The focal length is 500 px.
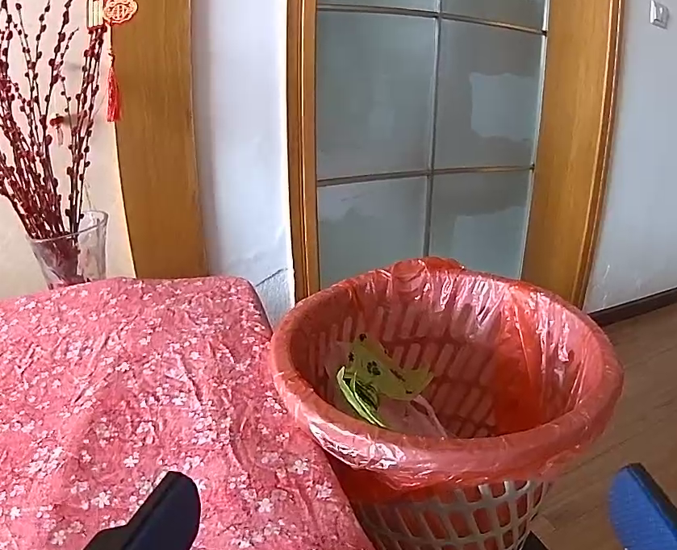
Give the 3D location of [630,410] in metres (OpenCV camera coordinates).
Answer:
(0.899, 0.409, 1.308)

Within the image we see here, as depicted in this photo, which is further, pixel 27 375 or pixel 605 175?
pixel 605 175

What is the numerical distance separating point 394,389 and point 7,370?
0.365 meters

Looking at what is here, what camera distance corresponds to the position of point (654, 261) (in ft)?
5.724

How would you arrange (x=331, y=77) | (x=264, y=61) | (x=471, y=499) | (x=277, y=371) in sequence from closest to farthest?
1. (x=471, y=499)
2. (x=277, y=371)
3. (x=264, y=61)
4. (x=331, y=77)

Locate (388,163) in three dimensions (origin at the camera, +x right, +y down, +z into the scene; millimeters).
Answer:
(148, -346, 1510)

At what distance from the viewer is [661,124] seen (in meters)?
1.477

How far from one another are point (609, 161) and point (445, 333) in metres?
1.273

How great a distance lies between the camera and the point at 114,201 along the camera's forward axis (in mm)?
962

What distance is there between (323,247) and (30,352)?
3.824 ft

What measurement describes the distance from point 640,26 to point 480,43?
0.553 meters

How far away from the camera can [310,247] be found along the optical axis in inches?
45.38

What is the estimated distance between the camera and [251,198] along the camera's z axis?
3.533ft

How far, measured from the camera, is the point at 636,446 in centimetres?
116.2

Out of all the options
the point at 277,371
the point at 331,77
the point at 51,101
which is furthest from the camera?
the point at 331,77

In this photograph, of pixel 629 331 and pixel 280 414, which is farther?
pixel 629 331

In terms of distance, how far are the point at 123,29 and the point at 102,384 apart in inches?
30.14

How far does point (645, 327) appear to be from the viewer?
1.748 metres

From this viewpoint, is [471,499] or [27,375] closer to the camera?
[471,499]

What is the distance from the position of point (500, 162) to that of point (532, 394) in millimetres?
1346

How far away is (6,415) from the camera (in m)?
0.329

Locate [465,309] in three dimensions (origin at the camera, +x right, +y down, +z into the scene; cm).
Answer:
(13.3, 3.5, 51.3)

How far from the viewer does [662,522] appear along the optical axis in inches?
2.78
